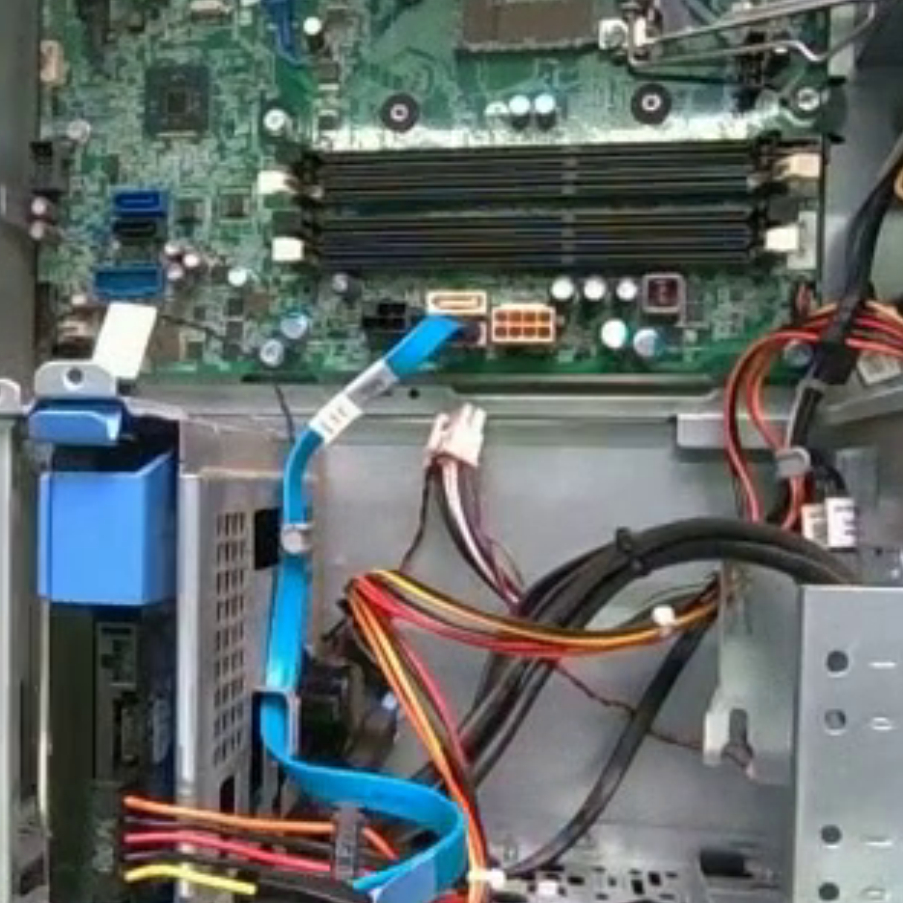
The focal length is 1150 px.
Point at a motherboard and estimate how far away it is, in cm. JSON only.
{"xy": [392, 65], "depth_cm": 35.6}
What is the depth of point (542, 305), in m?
0.339
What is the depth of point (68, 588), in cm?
22.9
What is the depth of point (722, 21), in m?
0.323
